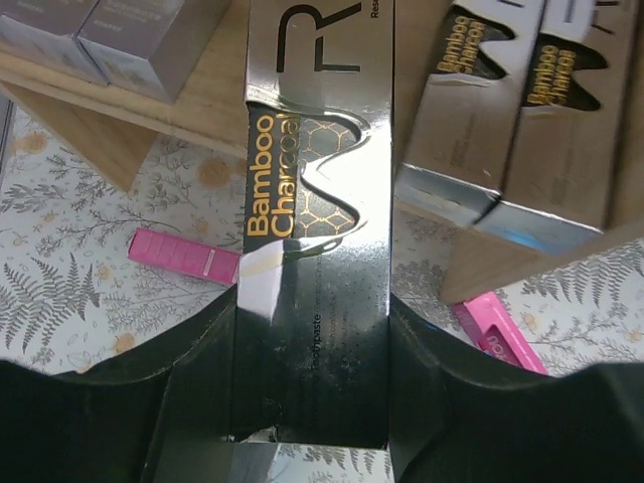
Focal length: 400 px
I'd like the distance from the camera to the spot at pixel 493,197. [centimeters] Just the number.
18.4
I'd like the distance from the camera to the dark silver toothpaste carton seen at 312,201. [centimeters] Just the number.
11.6
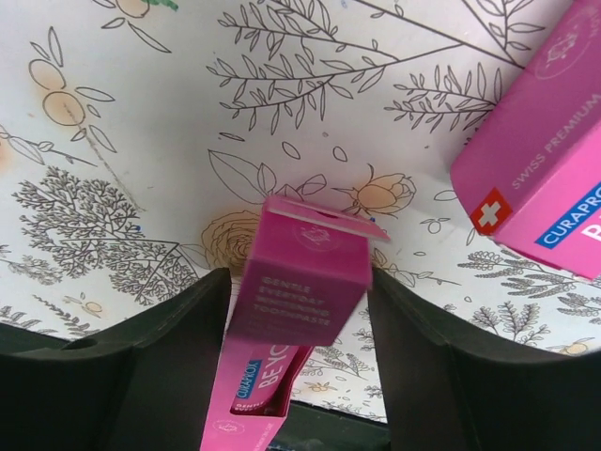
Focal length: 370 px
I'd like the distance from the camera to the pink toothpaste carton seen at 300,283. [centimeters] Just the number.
10.9
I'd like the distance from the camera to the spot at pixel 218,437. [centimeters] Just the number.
18.0
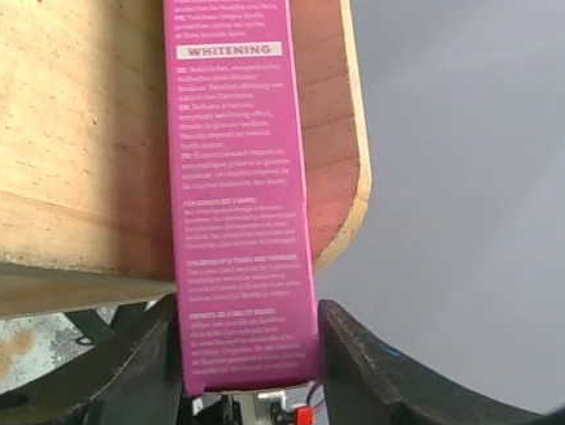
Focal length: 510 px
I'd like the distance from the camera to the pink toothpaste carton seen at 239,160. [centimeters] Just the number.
12.2
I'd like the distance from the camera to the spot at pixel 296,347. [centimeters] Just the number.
11.5
